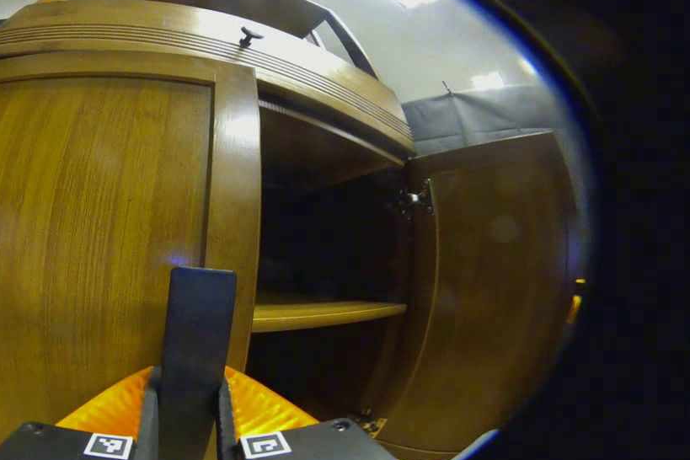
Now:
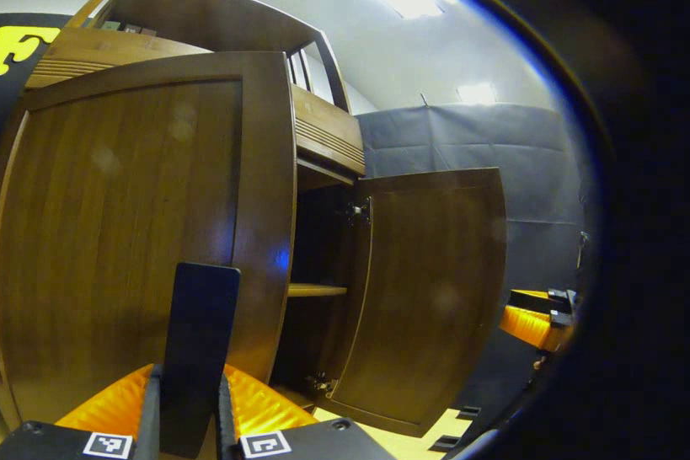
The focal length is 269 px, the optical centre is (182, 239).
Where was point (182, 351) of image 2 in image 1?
moved
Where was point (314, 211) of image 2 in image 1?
[365, 205]
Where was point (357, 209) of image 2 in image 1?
[414, 197]
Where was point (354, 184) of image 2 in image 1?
[405, 164]
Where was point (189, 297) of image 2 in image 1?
moved
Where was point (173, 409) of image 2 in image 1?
moved
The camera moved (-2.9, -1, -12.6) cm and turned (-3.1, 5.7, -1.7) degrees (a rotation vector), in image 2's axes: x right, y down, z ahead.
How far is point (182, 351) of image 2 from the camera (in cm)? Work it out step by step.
In image 1: it moved, so can't triangulate
Estimated depth: about 11.7 cm
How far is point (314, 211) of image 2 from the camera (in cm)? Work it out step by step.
In image 1: (365, 205)
Lens distortion: too large to triangulate
Estimated depth: about 52.3 cm
